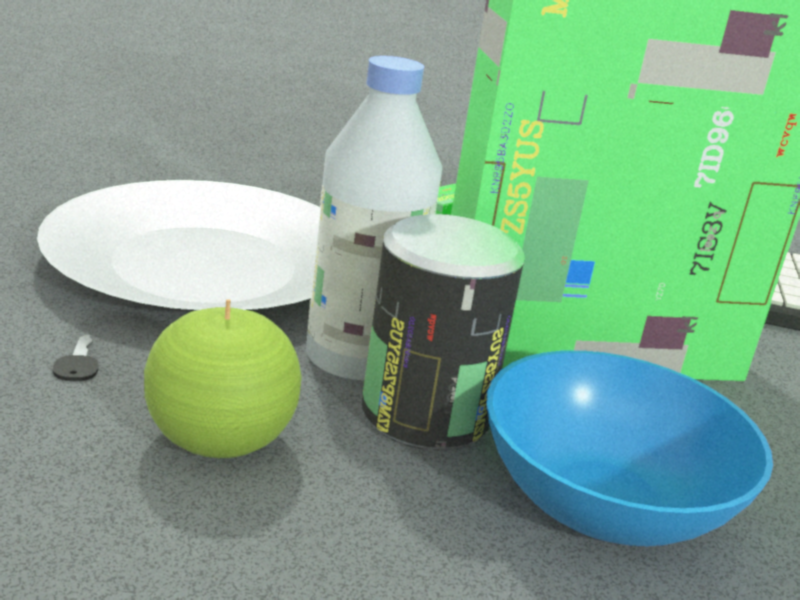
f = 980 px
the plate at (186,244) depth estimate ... 713 mm.
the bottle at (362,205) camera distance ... 535 mm.
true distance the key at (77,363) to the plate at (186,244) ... 179 mm.
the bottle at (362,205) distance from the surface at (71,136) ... 473 mm.
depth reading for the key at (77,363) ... 553 mm.
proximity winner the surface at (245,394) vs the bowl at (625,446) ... The surface at (245,394).
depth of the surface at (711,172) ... 570 mm.
